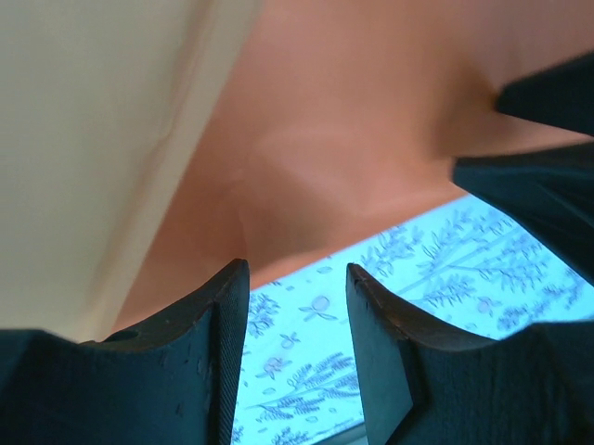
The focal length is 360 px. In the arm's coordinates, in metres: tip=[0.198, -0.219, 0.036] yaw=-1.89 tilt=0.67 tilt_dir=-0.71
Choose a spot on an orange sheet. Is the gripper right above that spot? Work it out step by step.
Orange sheet: pixel (351, 102)
Where the gripper would land: (281, 249)
Offset right in the image ≈ 0.032 m
Offset up in the image ≈ 0.066 m
Image right, in the arm's axes = (cos(yaw), sin(yaw)) = (cos(-1.89), sin(-1.89)) = (-0.314, -0.949)
Image up, in the arm's axes = (-sin(yaw), cos(yaw)) = (0.949, -0.314)
Move = offset right × image right + offset up × image up = 0.032 × (-0.314, -0.949) + 0.066 × (0.949, -0.314) = (0.053, -0.051) m
Goal = tip + move = (0.198, -0.219) + (0.053, -0.051) = (0.251, -0.270) m
Length of the move = √(0.053² + (-0.051)²) = 0.074 m
Lined up (within 0.02 m)? 0.074 ≥ 0.02, so no
